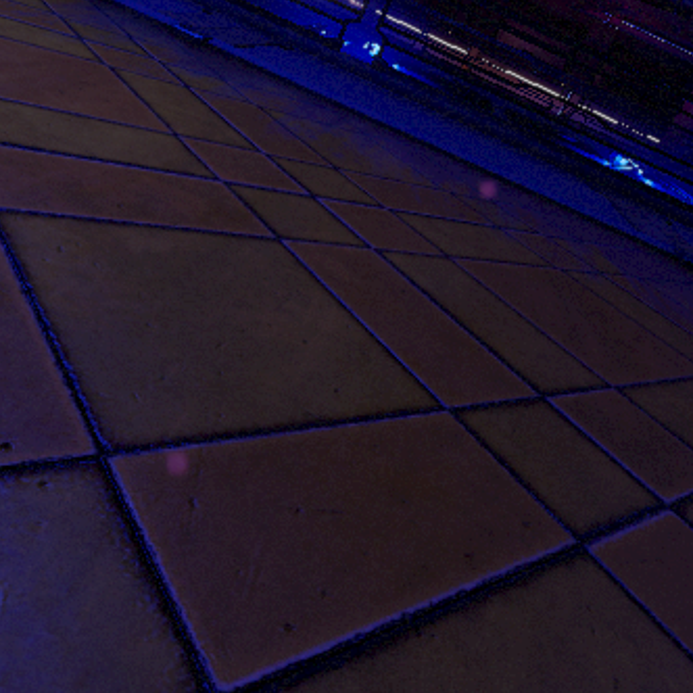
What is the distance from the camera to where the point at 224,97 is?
146 inches

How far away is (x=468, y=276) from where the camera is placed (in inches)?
106

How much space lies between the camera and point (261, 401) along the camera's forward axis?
1417 mm

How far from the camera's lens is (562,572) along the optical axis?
134 centimetres

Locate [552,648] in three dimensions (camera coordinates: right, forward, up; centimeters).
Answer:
(35, 116, -51)

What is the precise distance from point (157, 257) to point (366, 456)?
2.64ft

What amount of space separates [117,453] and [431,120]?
22.8 feet

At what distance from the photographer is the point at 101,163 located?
85.2 inches

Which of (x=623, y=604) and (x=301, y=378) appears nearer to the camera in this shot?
(x=623, y=604)

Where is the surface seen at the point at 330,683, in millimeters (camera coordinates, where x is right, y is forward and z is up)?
(-21, 939, -455)

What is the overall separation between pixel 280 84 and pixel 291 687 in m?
4.57

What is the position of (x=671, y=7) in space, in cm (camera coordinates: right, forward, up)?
(1010, 2003, 1059)

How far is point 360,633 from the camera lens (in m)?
1.03

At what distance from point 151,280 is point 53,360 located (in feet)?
1.45

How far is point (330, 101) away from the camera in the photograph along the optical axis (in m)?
4.93

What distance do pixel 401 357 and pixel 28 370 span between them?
37.9 inches

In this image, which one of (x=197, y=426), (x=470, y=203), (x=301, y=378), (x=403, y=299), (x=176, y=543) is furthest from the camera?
(x=470, y=203)

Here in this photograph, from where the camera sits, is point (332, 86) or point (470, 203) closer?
point (470, 203)

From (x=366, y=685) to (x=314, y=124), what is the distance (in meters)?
3.62

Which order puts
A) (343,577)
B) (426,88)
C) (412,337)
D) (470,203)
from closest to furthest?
(343,577), (412,337), (470,203), (426,88)

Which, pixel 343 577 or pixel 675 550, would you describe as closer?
pixel 343 577

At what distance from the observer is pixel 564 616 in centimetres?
123

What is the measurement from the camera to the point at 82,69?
3.03 m
